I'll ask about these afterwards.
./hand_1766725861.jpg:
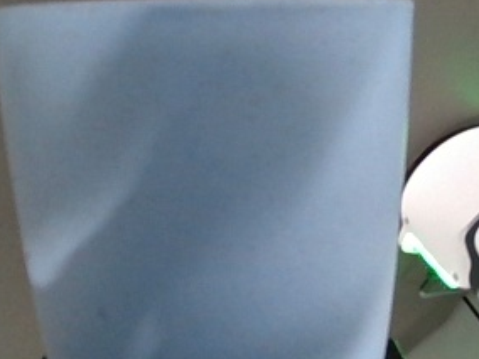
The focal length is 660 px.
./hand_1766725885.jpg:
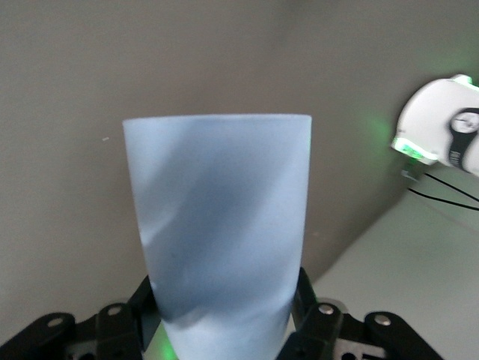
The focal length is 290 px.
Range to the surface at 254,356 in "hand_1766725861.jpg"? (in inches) 4.6 inches
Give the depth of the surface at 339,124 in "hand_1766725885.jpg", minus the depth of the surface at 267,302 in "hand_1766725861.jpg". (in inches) 17.4 inches
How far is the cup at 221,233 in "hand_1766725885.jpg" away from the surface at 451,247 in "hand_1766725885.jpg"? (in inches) 30.2 inches
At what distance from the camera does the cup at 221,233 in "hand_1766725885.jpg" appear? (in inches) 4.2 inches
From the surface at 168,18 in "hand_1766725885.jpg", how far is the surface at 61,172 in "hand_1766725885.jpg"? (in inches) 10.3 inches
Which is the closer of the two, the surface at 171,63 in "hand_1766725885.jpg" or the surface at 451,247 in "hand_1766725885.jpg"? the surface at 171,63 in "hand_1766725885.jpg"
